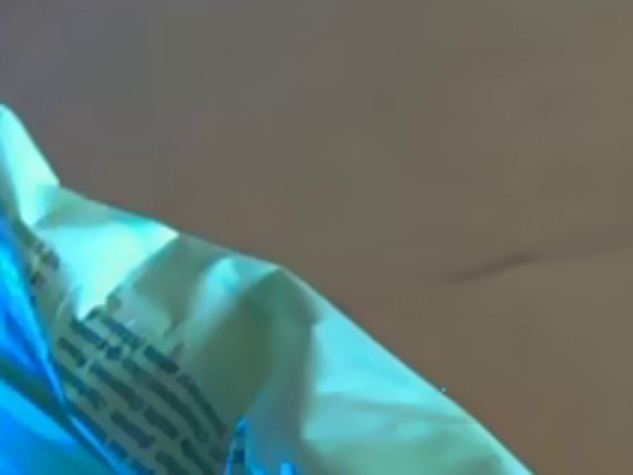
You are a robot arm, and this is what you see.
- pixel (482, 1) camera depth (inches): 8.9
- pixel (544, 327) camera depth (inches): 10.3
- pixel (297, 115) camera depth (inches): 9.6
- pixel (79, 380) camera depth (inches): 4.1
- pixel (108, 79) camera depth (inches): 9.7
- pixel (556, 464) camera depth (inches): 11.2
